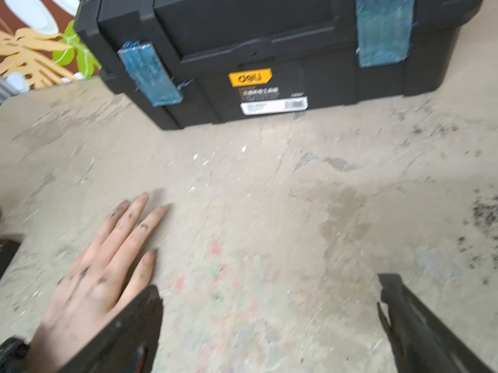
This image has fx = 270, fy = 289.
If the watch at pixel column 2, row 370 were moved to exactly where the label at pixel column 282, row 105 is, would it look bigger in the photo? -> No
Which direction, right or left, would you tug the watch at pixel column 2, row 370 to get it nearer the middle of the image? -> Right
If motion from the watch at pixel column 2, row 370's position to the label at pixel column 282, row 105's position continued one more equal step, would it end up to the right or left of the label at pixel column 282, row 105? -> Right
